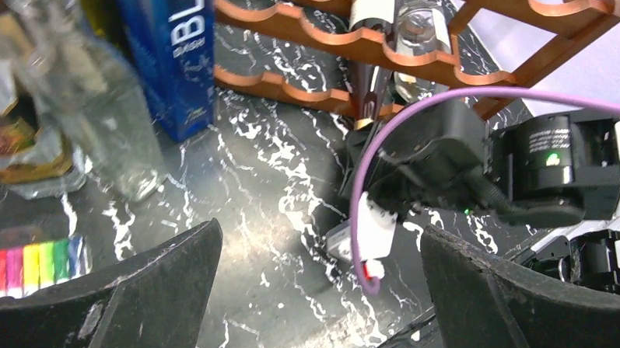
From the tips of the fingers, how far forward along the approach axis is the rack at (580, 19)? -> roughly 257 mm
In the left-right direction, how far is the rack from the fingers? -> right: 257 mm
